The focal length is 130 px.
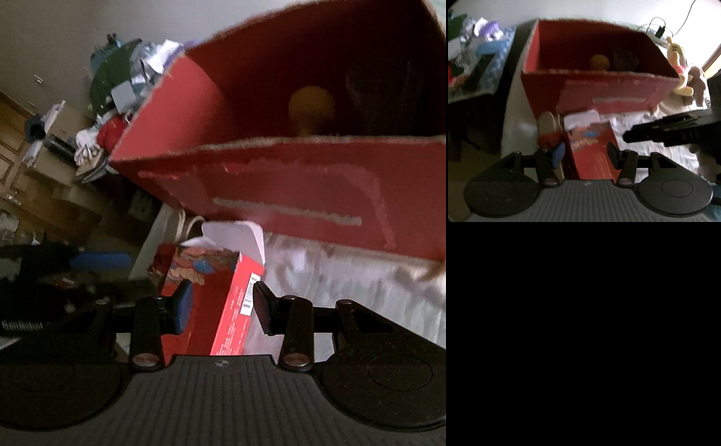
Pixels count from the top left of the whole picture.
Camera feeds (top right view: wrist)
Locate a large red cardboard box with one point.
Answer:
(601, 90)

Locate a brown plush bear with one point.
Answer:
(699,80)

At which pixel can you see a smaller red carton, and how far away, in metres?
(591, 145), 0.192 metres

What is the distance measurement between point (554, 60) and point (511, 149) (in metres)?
0.262

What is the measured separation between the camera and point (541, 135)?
0.665ft

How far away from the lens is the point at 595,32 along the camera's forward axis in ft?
0.926

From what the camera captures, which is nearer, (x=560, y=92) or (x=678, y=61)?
(x=560, y=92)

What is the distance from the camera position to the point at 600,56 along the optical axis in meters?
0.295

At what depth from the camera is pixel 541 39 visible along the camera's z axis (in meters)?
0.272

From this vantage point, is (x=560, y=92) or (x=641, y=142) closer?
(x=560, y=92)

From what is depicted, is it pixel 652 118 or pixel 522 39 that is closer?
pixel 652 118

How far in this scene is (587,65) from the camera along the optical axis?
0.350 m

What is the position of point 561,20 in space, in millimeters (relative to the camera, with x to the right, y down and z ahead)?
(-63, -218, 235)

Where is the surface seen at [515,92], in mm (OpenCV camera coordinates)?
(-178, -51, 271)

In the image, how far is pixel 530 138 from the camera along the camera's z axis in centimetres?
22.9

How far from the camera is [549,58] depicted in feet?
1.092

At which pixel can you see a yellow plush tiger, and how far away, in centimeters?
[678, 56], 27.1 centimeters

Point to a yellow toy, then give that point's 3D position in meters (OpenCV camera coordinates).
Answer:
(599, 62), at (0.026, -0.122, 0.290)

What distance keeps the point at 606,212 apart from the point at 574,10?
75.4 centimetres

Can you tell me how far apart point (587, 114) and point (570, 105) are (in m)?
0.037

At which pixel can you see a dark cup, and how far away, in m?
(625,60), 0.314 m

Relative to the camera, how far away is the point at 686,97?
0.361m

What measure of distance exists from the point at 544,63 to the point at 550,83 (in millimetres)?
201
